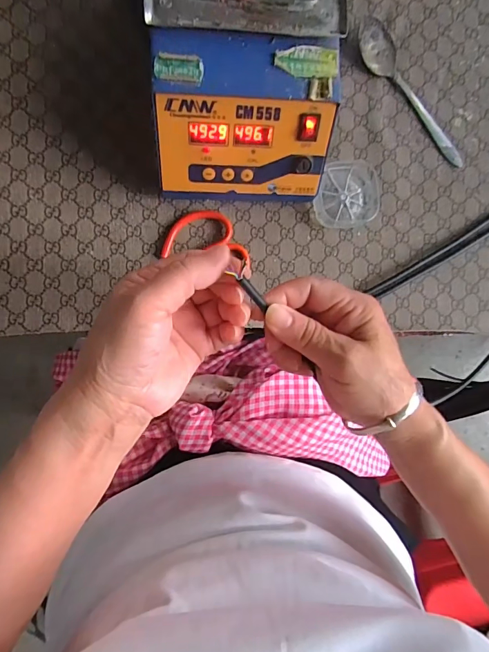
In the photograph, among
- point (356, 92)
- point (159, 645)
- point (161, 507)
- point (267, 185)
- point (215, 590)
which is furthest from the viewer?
point (356, 92)

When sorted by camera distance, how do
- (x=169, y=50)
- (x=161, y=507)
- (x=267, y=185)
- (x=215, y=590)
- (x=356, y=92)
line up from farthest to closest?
(x=356, y=92) > (x=267, y=185) > (x=161, y=507) > (x=169, y=50) > (x=215, y=590)

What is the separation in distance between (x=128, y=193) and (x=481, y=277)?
337 millimetres

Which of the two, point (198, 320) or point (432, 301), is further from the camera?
point (432, 301)

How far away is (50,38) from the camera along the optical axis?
0.346m

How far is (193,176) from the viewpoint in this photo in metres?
0.324

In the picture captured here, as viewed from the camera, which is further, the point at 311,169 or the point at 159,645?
the point at 311,169

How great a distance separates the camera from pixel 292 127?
304 millimetres

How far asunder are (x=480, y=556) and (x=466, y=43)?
434 millimetres

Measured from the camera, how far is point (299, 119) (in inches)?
11.78

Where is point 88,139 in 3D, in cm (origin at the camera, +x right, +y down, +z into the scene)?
(-13.6, -16.2, 34.9)

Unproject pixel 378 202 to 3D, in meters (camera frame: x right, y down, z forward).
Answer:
(0.126, -0.116, 0.375)

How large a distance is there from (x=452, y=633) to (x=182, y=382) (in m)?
0.175

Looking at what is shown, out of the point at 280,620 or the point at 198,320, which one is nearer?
the point at 280,620

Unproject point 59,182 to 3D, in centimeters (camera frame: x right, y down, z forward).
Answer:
(-16.0, -12.4, 34.7)

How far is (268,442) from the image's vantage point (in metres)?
0.353

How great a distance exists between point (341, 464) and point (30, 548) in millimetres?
275

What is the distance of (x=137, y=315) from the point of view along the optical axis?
19.4cm

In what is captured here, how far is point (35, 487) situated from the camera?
0.201 metres

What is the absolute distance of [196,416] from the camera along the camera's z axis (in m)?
0.353

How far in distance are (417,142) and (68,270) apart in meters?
0.340

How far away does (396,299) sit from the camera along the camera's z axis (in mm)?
378

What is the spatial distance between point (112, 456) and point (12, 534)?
5.7 cm
